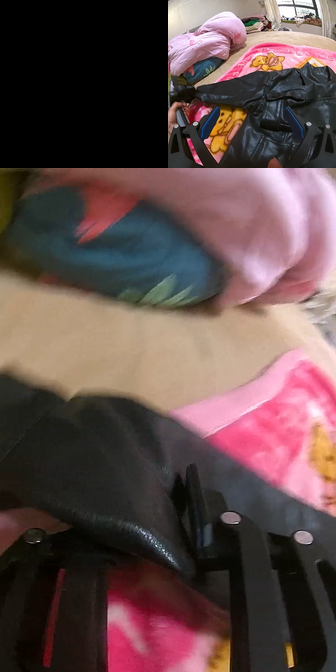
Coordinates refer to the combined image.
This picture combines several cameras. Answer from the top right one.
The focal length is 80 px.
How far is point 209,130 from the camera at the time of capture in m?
0.073

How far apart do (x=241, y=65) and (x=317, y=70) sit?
0.423 meters

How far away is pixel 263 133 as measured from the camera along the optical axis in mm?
166

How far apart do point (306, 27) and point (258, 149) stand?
292.9 centimetres

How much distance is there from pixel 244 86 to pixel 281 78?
0.139 m

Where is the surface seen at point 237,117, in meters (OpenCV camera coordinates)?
(-0.044, 0.099, 0.221)

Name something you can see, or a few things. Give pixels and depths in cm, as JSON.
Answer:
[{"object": "pink blanket", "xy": [285, 51], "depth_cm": 47.9}, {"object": "black leather jacket", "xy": [291, 103], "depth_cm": 17.9}]

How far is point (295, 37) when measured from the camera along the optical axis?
79.1 centimetres

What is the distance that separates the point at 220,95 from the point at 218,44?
419 millimetres

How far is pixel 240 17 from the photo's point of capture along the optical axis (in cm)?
179.4

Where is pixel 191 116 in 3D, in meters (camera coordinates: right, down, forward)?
(-0.280, 0.149, 0.259)

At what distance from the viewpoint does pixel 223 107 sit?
10.24 inches

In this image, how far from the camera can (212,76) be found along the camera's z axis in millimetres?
507

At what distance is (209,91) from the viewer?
328 mm

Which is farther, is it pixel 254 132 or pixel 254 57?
pixel 254 57

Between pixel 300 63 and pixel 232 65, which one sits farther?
pixel 232 65

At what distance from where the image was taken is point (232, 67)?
1.608 ft

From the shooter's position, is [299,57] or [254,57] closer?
[299,57]
